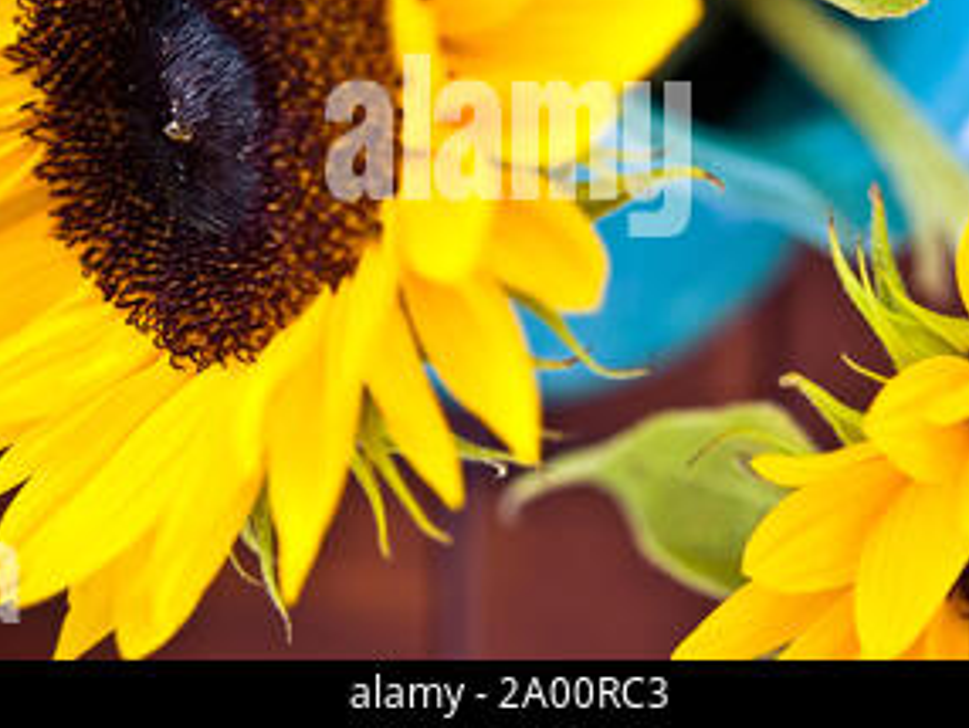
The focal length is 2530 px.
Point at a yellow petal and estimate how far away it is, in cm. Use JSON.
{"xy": [303, 462], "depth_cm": 32.8}
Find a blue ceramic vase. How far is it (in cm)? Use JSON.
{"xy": [821, 147], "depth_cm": 49.7}
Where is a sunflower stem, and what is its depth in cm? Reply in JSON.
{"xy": [872, 116], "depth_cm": 45.8}
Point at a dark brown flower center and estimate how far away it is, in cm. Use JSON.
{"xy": [194, 79], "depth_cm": 35.9}
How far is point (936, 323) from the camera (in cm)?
33.8
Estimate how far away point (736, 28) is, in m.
0.513
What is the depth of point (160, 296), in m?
0.364
